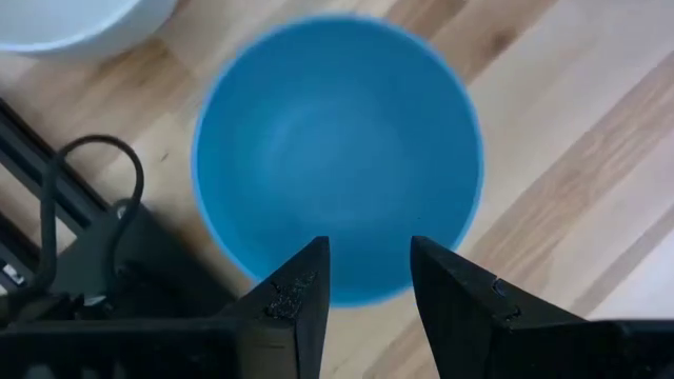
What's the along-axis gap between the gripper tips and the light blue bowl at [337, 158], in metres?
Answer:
Around 0.145 metres to go.
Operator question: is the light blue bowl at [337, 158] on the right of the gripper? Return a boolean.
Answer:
False
